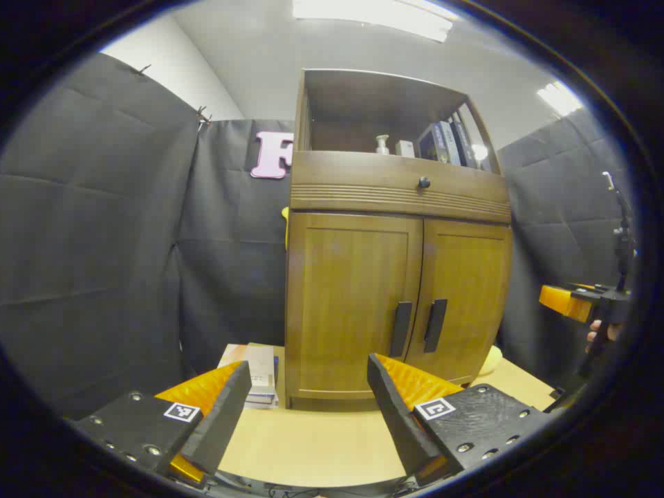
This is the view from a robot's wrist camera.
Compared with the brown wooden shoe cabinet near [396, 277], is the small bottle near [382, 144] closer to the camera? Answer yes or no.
no
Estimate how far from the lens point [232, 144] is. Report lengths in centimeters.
around 95.0 cm
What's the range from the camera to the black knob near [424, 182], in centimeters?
around 46.3 cm
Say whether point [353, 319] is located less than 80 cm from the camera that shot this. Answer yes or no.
yes
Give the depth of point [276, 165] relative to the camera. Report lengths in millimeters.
around 993 mm
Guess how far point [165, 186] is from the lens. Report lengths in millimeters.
around 743 mm
